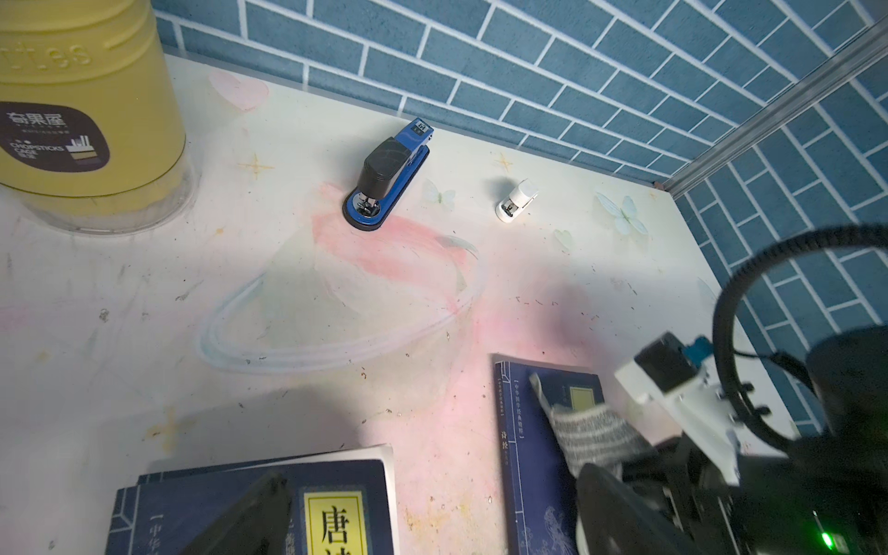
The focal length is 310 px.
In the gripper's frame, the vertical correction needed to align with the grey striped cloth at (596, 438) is 12.6 cm down.
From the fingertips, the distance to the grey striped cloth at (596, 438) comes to 21.9 cm.
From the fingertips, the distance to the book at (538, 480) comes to 21.2 cm.
